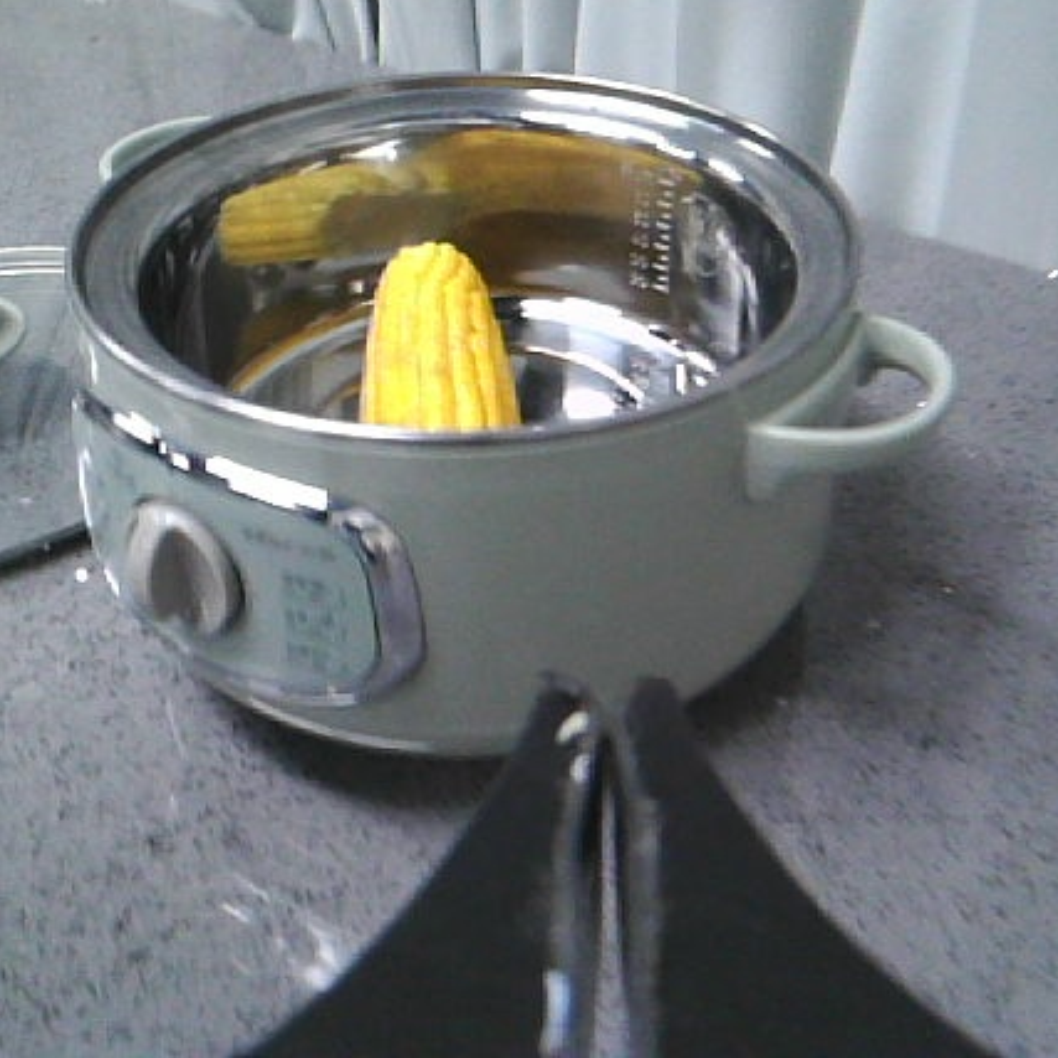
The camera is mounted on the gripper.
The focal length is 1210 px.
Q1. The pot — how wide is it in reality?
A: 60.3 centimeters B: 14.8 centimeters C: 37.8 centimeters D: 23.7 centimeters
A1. D

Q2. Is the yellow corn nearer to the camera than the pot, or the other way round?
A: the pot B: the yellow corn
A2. A

